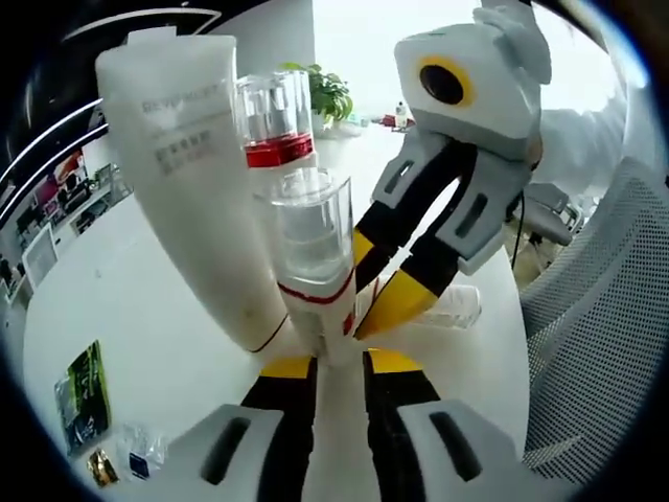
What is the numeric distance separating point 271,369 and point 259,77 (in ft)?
0.46

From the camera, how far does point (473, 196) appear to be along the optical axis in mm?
94

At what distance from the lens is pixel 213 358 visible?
0.14 meters

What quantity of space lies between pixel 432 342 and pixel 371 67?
8.208ft

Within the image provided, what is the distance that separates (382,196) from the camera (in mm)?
129

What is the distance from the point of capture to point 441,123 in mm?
98

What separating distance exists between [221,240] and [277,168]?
45 millimetres

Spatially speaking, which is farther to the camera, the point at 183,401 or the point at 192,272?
the point at 183,401

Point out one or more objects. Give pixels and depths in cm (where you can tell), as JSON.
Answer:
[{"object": "tall white tube", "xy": [193, 188], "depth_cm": 6.0}, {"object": "small pump bottle", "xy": [314, 267], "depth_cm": 7.2}, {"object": "round white worktop", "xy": [136, 303]}, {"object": "red-banded bottle", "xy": [274, 126], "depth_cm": 9.4}]

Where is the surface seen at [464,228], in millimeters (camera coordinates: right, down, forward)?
(61, -11, 93)

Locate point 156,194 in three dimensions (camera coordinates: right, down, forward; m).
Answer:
(-0.057, -0.018, 0.049)

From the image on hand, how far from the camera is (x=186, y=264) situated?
0.07 m

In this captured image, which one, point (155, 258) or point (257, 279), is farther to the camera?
point (155, 258)

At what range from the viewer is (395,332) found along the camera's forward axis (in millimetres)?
154

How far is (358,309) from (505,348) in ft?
0.42

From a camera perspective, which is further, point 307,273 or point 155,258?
point 155,258

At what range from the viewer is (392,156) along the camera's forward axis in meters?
0.54

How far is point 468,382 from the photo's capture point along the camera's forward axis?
11.3 centimetres
